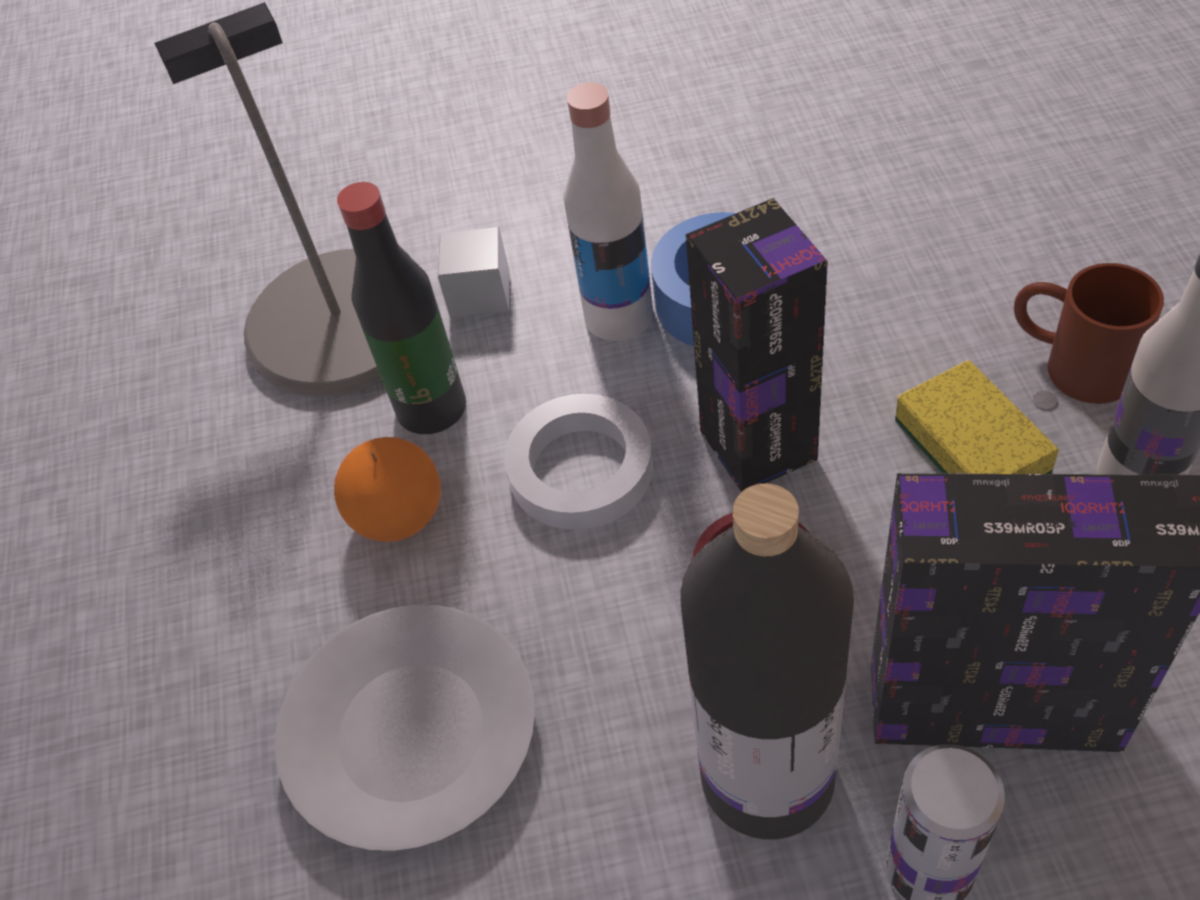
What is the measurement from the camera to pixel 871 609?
89.1cm

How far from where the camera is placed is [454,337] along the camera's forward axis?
1.092m

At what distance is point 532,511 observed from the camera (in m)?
0.961

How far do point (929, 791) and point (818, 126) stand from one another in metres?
0.725

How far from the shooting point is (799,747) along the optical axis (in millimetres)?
692

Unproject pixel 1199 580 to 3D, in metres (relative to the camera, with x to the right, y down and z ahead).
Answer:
(0.304, 0.066, 0.639)

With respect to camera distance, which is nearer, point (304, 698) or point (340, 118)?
point (304, 698)

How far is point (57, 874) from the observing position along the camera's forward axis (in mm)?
839

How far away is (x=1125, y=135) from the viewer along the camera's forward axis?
1150mm

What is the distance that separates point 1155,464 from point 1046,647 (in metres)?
0.235

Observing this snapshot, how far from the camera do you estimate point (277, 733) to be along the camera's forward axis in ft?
2.820

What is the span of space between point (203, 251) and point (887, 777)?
78.7 centimetres

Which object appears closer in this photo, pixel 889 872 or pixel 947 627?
pixel 947 627

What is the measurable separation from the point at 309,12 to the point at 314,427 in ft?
1.980

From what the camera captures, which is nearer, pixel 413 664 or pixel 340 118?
pixel 413 664

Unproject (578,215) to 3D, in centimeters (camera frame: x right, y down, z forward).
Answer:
(-1.6, -17.9, 96.3)

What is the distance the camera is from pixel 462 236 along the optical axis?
108.9cm
